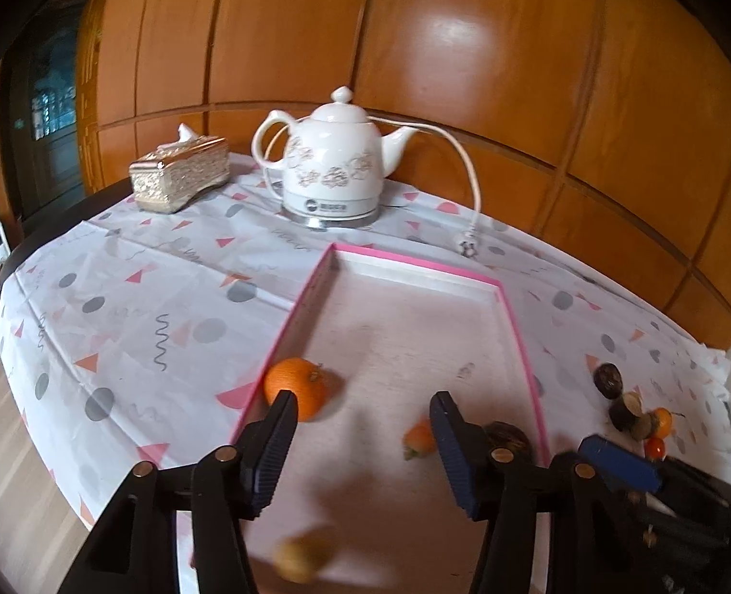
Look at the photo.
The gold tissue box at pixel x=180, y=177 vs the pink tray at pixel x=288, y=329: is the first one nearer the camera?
no
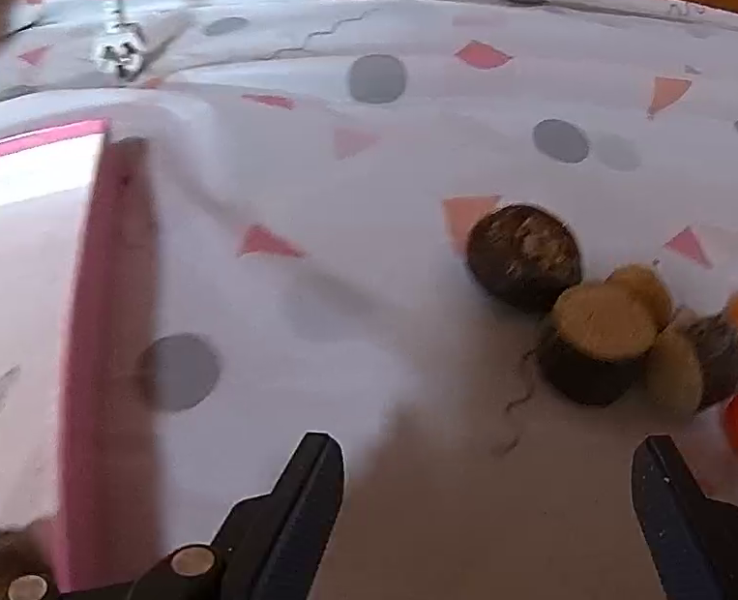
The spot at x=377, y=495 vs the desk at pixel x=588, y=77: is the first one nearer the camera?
yes
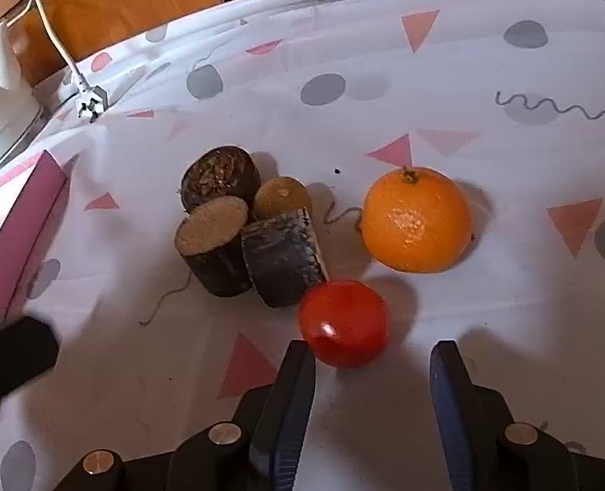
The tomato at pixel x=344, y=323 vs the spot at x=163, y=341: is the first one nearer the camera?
yes
